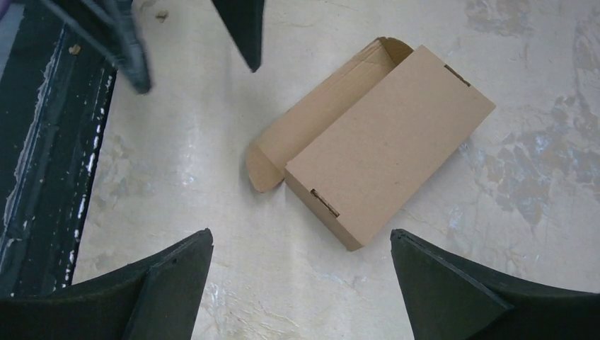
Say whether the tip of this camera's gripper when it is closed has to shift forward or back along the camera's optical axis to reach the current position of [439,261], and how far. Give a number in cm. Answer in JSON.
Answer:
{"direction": "back", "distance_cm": 4.9}

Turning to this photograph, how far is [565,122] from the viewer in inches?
13.09

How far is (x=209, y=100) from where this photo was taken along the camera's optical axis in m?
0.329

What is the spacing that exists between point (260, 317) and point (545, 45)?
438 millimetres

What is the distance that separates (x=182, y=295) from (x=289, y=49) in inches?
12.00

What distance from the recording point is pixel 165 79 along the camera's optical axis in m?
0.335

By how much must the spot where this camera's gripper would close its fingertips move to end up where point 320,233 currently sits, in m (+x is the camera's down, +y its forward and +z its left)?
(0.030, 0.143, -0.016)

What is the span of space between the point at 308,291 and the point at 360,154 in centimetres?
13.1

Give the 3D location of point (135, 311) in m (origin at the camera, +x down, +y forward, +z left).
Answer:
(0.036, 0.081, 0.045)

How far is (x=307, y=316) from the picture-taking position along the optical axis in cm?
27.0

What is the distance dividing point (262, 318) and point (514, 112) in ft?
1.104

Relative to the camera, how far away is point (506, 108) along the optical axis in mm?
336

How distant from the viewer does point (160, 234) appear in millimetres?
287

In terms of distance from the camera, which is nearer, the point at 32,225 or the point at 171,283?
the point at 171,283

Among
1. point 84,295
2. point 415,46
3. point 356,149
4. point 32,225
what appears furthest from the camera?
point 415,46

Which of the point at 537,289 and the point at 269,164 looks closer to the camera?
the point at 537,289

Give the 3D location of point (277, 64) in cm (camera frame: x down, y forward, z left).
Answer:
(-12.3, 34.4, 3.2)

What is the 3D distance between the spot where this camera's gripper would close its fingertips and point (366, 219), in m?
0.109

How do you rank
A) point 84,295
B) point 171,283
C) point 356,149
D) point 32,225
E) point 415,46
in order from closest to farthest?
1. point 84,295
2. point 171,283
3. point 356,149
4. point 32,225
5. point 415,46

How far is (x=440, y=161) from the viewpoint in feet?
0.855

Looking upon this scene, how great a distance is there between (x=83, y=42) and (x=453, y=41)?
0.426 metres

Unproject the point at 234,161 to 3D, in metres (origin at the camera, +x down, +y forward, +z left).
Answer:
(-0.013, 0.310, 0.072)

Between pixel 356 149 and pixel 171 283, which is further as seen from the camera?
pixel 356 149

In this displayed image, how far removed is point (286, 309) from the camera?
0.271 meters

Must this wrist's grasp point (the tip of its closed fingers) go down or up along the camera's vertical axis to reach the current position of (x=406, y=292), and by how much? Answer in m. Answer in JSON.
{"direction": "down", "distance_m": 0.023}

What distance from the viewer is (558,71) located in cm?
35.2

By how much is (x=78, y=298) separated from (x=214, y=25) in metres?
0.360
